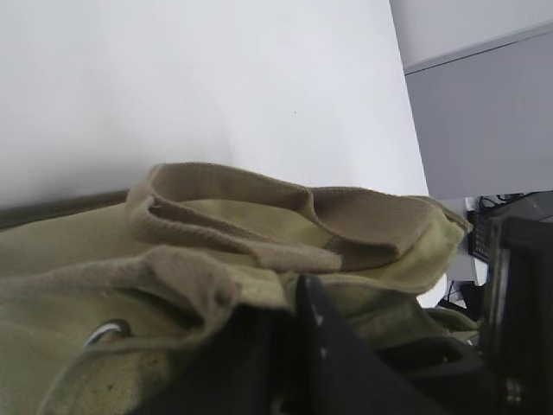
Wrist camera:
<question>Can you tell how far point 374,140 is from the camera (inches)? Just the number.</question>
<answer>21.6</answer>
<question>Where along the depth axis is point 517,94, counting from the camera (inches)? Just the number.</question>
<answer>46.0</answer>
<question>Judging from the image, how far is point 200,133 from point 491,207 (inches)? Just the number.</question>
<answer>55.2</answer>
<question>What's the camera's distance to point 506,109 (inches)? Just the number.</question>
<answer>46.8</answer>
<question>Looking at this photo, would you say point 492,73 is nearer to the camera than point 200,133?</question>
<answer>no</answer>
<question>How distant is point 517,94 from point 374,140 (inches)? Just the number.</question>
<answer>33.1</answer>
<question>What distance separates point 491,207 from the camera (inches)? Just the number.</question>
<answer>57.5</answer>
